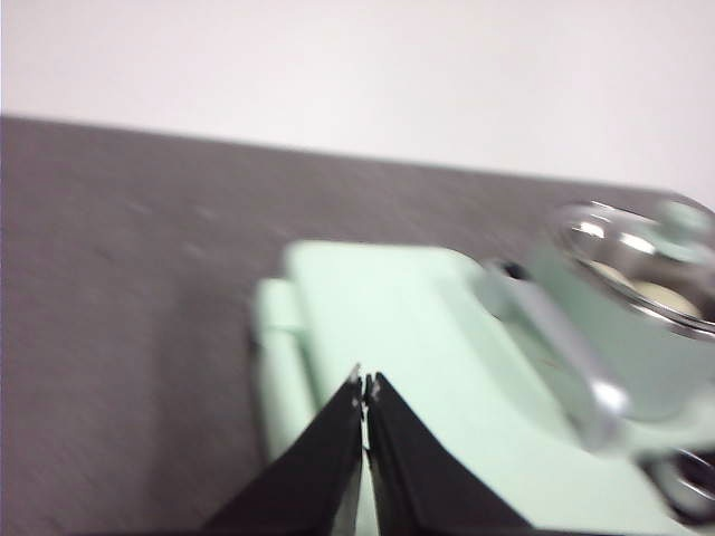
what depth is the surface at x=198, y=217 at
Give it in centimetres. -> Approximately 54.0 centimetres.
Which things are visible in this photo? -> The photo shows a pale green flat-topped appliance, a pot with a transparent lid, a grey handle-like part, a dark surface, a pale wall and dark gripper tips.
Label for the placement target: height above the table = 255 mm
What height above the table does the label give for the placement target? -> 255 mm
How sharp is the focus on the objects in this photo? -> Blurry and out of focus
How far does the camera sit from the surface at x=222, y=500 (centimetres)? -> The surface at x=222, y=500 sits about 30.1 centimetres away.
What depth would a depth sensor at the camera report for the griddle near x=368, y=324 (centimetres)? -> It's about 32.7 centimetres away.
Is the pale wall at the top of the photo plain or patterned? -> Plain
